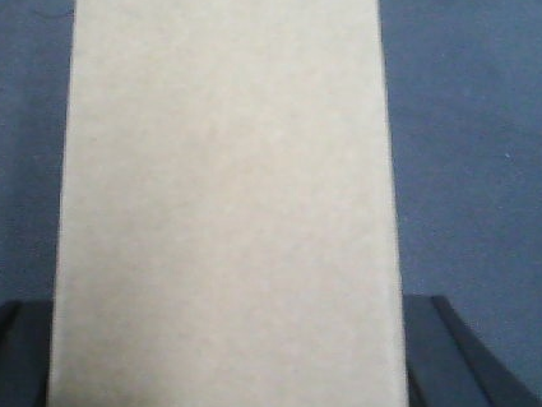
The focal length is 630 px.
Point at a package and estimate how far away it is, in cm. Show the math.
Position in the image: (227, 111)
Edges: (63, 186), (392, 186)
Size in the image = 392 - 63 = 329 px
Real size ≈ 4.6 cm
Distance = focal length * real size / size in the image = 630 * 4.6 / 329 = 8.8 cm
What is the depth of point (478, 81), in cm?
58.9
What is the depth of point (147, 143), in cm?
9.1
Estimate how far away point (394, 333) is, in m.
0.08
